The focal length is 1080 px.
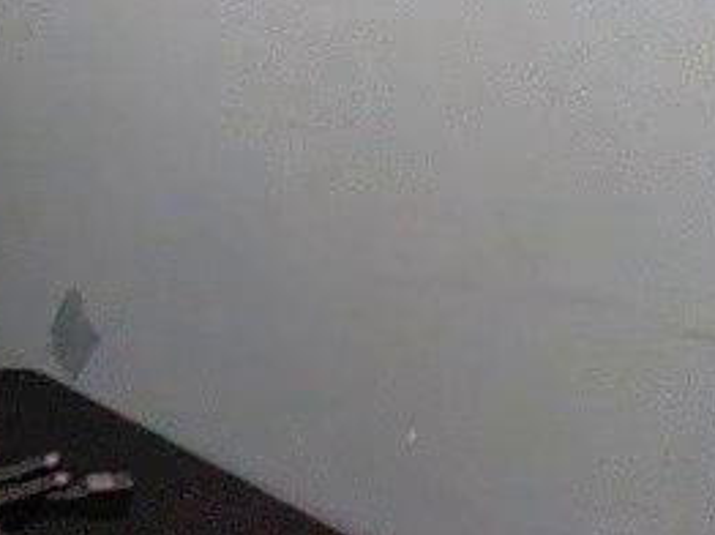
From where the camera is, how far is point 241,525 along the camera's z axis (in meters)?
0.632

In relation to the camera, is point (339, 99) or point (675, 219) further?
point (339, 99)

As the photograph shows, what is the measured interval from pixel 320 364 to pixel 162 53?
0.716 feet

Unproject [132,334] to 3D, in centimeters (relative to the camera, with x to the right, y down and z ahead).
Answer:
(-16.1, 4.8, 75.2)

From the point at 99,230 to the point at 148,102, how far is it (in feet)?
0.381

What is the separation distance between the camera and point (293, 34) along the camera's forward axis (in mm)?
590

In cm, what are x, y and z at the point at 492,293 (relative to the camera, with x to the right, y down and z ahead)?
(6.4, 1.3, 53.7)

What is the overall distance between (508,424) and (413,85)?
0.174m

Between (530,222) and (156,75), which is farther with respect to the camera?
(156,75)

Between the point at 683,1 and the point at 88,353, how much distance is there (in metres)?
0.507

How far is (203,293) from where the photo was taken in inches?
27.07

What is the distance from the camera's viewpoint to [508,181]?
0.519 meters

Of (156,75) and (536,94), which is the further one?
(156,75)

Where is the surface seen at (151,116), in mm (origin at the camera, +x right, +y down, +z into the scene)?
(-133, -97, 687)

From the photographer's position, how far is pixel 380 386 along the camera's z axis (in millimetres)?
599

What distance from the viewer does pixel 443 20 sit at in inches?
20.64

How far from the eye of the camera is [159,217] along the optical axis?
0.702m

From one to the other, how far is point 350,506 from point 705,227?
0.275m

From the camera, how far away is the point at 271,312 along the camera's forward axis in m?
0.648

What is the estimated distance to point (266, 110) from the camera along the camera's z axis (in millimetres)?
615

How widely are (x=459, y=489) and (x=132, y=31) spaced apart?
35.1 cm
